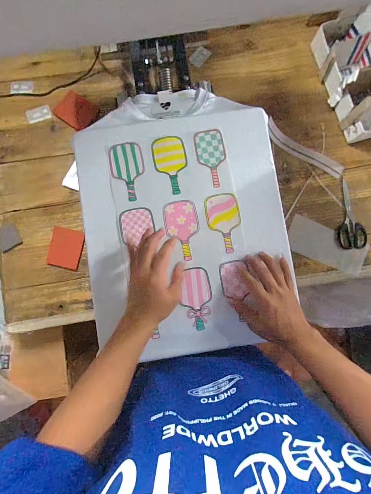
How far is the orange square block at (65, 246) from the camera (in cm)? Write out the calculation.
Edge pixels: (70, 228), (60, 268)
Real size: about 9.7 cm
Size in the image = sqrt((70 - 60)^2 + (268 - 228)^2) = 41 px
Focal length: about 250 px
Depth = focal length * real size / size in the image = 250 * 9.7 / 41 = 59.1 cm
